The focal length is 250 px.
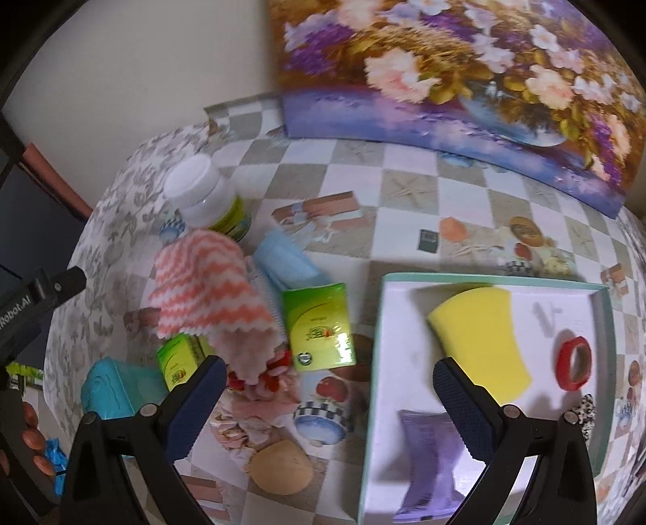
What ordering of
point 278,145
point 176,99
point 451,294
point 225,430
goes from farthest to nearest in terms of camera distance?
1. point 176,99
2. point 278,145
3. point 451,294
4. point 225,430

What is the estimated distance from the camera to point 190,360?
7.53 inches

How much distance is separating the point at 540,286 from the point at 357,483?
0.25 meters

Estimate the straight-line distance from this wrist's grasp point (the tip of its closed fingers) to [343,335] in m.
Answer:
0.05

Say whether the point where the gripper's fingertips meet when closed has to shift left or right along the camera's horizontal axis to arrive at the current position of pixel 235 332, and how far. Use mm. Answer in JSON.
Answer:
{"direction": "left", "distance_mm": 65}

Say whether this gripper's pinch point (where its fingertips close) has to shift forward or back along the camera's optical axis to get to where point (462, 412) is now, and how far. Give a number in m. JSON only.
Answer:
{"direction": "back", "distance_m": 0.055}

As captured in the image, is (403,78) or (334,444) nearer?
(334,444)

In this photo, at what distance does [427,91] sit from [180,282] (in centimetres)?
35.0

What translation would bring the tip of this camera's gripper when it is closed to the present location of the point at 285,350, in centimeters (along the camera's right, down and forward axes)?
(-3.2, 1.2, 4.9)

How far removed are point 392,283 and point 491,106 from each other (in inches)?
10.21

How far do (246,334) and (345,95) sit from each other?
29.2 cm

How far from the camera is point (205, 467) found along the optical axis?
0.17 metres

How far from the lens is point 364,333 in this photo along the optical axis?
0.674 ft

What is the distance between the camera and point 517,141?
0.21 m

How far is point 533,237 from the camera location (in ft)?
0.69

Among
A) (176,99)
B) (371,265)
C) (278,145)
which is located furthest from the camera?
(176,99)

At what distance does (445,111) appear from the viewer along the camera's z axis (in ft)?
0.73

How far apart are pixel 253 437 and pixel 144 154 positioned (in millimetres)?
604

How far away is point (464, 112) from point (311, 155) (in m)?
0.21

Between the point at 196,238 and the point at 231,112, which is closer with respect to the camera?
the point at 196,238

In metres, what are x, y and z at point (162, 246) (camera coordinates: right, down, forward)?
(-0.221, -0.051, 0.276)

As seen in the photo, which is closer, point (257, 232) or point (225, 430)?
point (225, 430)

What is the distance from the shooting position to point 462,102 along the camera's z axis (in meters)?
0.20

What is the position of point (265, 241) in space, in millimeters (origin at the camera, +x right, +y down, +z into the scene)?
(-54, -37, 210)

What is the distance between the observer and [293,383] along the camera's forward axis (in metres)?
0.19

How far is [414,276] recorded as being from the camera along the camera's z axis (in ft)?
0.62

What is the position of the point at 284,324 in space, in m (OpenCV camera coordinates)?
(-0.033, 0.031, 0.186)
